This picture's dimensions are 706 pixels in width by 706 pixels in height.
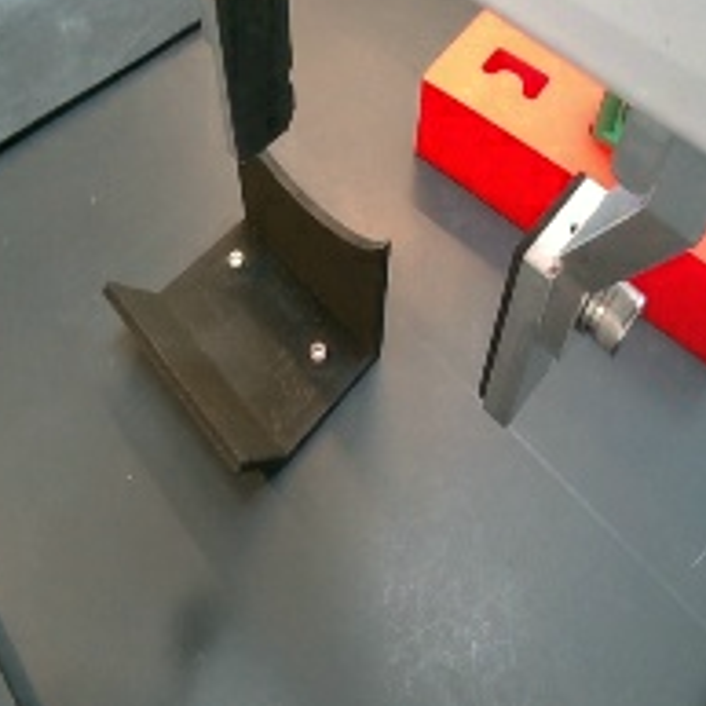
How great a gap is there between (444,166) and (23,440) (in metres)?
0.30

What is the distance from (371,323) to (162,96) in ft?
0.81

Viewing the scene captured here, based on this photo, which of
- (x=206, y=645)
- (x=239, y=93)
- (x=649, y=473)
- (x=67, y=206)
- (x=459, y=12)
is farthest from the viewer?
(x=459, y=12)

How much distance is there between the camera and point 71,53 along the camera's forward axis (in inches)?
17.15

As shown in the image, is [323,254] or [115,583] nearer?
[115,583]

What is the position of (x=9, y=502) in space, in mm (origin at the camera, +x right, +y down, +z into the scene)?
(-184, 60, 301)

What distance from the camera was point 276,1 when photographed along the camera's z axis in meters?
0.15

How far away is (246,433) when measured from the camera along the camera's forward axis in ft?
0.97

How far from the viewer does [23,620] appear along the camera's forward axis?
27.5cm

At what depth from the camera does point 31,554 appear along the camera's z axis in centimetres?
28.9

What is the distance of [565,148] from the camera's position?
1.158 feet

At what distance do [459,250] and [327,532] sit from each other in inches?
6.73

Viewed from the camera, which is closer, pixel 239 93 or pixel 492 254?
pixel 239 93

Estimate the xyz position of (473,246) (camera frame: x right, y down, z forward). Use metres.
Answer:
(0.081, -0.054, 0.385)

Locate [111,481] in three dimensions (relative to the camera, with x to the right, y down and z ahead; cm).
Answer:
(-13.1, 5.2, 30.7)

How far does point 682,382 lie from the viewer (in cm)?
34.2

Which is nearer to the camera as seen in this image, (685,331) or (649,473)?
(649,473)

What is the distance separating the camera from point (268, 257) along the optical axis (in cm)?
36.7

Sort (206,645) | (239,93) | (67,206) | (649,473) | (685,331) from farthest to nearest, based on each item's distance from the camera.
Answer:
(67,206)
(685,331)
(649,473)
(206,645)
(239,93)

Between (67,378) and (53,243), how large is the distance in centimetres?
8.8

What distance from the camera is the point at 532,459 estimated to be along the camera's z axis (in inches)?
12.52

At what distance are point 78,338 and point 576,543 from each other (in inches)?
11.82

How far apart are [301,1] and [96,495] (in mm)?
370
